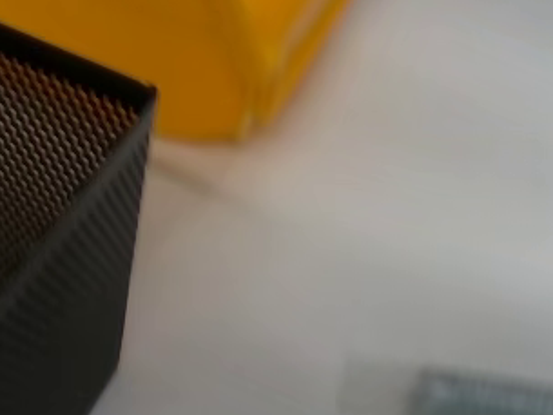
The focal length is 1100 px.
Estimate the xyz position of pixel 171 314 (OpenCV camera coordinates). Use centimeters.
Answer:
(-3.1, 3.2, 32.7)

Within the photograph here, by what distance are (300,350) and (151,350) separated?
4.4 cm

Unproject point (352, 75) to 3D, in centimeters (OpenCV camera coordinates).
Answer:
(2.8, -4.9, 41.1)

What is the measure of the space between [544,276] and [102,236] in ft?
0.585

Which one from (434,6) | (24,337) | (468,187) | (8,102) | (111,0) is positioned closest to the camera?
(24,337)

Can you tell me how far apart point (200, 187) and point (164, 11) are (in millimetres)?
64

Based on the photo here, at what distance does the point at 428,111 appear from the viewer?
405mm

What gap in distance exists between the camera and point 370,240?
1.180 ft

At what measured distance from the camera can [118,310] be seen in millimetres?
279

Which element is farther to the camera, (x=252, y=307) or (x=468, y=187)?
(x=468, y=187)

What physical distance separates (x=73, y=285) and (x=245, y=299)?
0.112m

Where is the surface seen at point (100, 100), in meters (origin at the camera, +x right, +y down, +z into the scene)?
(-0.038, -0.023, 0.240)

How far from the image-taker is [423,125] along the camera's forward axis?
39.9cm

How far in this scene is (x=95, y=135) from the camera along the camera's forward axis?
24.7 cm

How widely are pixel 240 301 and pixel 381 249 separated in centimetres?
5.3

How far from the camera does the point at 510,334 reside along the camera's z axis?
344 millimetres

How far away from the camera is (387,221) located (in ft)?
1.201

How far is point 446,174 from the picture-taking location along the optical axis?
38.5 centimetres

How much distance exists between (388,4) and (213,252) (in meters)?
0.150

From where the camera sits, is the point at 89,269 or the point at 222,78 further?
the point at 222,78

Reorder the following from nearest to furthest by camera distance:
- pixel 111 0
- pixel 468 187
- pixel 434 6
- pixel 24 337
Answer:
pixel 24 337
pixel 111 0
pixel 468 187
pixel 434 6

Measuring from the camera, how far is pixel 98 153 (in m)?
0.251
